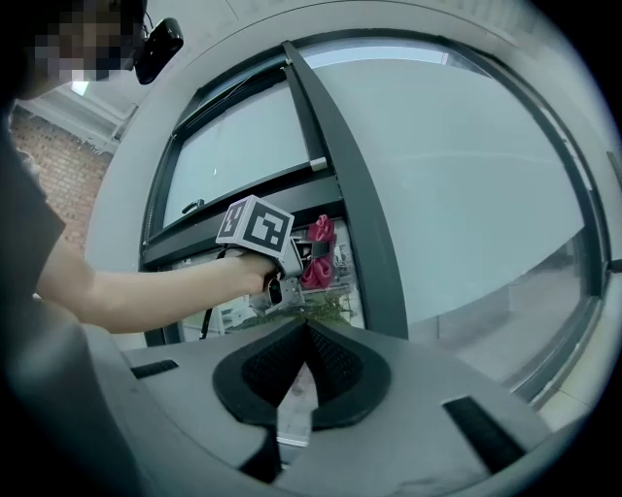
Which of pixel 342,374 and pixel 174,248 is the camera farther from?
Pixel 174,248, by depth.
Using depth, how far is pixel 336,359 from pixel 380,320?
About 18.9 cm apart.
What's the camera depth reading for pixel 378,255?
About 23.3 cm from the camera.
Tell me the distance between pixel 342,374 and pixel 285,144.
Looks like 55.6 cm.
